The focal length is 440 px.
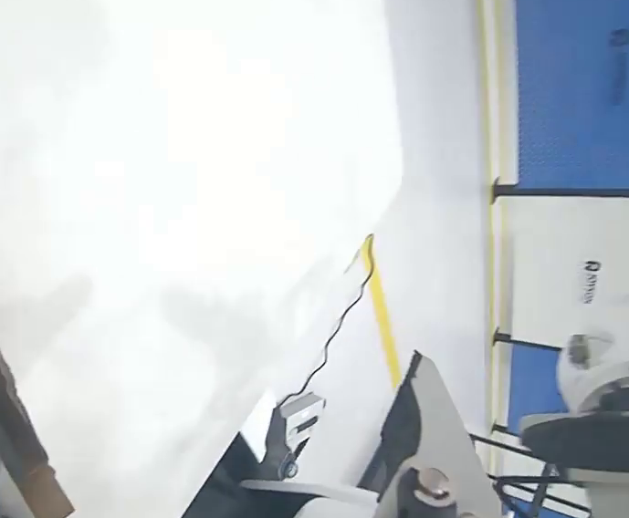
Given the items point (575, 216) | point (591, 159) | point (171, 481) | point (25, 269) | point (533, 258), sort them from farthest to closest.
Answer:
point (533, 258), point (575, 216), point (591, 159), point (171, 481), point (25, 269)

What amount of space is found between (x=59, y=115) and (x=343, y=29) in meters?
0.327

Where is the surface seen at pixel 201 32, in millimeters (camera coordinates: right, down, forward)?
(-77, -155, 316)

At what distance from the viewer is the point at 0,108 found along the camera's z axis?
7.89 inches

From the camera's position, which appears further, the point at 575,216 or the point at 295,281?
the point at 575,216

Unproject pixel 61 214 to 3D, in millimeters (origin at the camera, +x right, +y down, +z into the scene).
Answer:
(-142, -29, 232)

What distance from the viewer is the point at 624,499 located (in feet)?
0.646

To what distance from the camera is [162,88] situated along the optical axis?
291mm

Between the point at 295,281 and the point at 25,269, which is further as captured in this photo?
the point at 295,281

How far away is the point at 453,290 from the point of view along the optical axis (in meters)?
2.984

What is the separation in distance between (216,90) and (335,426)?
1.857 m

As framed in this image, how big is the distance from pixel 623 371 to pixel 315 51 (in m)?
0.360

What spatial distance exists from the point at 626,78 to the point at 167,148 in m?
3.058

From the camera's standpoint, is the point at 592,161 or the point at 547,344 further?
the point at 547,344

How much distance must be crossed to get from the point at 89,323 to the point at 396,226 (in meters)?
1.998

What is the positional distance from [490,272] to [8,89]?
3741 mm

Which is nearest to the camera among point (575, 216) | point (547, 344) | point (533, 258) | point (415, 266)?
point (415, 266)

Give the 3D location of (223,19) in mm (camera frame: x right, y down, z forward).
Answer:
(-65, -169, 334)

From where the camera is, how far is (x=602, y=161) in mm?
3049

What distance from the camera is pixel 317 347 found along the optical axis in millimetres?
1734

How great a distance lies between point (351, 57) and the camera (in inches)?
19.55

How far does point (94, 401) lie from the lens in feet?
0.845

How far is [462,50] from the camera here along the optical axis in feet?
8.476
